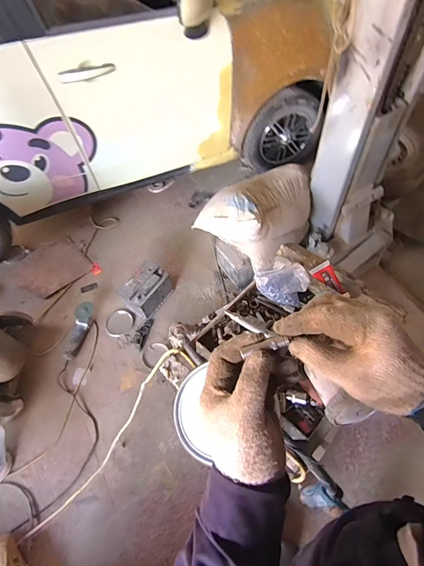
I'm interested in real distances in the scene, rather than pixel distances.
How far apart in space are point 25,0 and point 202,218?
1.068 meters

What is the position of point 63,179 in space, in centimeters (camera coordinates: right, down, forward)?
(-80.3, -55.8, 179.8)

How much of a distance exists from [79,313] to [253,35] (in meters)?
1.595

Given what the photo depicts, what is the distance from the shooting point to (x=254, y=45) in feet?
5.177

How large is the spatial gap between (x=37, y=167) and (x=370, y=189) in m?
1.636

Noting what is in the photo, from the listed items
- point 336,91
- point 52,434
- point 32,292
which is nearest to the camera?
point 336,91

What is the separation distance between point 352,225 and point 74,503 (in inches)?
67.74

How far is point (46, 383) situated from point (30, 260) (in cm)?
83.7

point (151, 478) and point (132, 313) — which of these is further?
point (132, 313)

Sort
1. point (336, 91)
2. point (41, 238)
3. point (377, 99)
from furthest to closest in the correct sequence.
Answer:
point (41, 238), point (336, 91), point (377, 99)

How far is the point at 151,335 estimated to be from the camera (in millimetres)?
1746

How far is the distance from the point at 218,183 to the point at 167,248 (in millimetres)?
586

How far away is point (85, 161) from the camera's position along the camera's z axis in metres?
1.740

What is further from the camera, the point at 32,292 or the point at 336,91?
the point at 32,292

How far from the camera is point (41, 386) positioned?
1.615 metres

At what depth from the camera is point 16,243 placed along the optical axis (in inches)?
80.25

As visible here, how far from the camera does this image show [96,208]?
7.384 feet

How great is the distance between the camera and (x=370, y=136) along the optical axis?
4.134ft

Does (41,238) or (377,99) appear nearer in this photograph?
(377,99)

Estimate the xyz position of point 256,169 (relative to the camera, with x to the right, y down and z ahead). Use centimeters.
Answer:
(29.0, -74.7, 219.1)

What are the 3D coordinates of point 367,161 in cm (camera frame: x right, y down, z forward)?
(64.7, -50.7, 138.9)

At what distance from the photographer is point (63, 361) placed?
1.677m

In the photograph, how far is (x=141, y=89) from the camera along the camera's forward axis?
1585 mm
